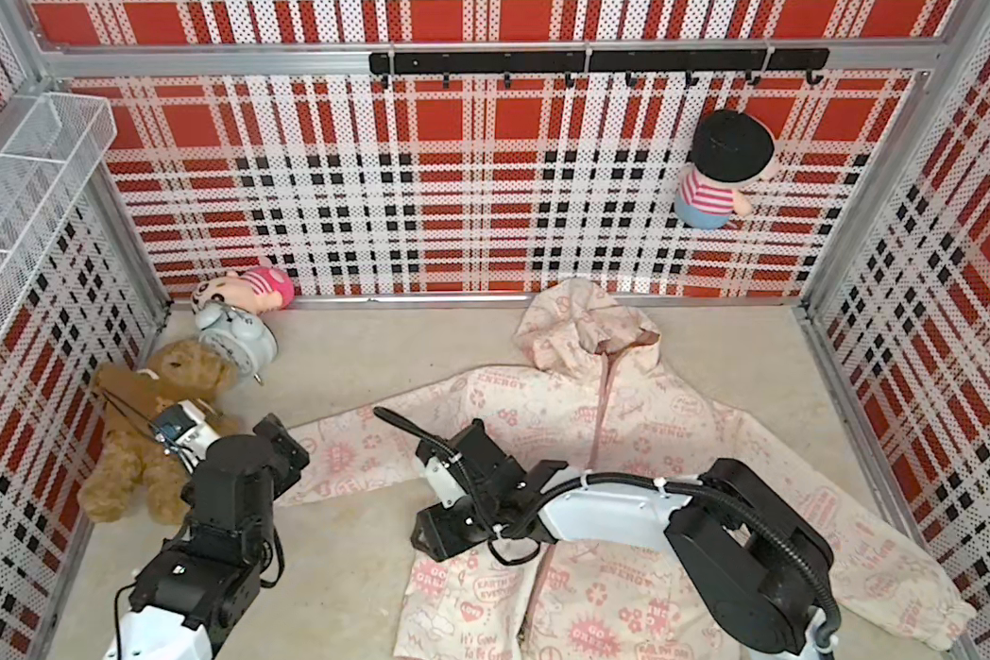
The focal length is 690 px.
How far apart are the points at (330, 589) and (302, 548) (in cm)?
7.3
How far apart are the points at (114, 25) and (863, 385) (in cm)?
123.5
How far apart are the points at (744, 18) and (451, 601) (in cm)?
84.4
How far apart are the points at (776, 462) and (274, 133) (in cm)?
88.4
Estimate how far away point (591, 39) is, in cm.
91.3
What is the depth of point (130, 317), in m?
1.200
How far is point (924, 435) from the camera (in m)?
1.002
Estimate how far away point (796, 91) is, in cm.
97.8
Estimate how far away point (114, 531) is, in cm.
92.5
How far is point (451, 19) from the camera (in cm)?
89.3
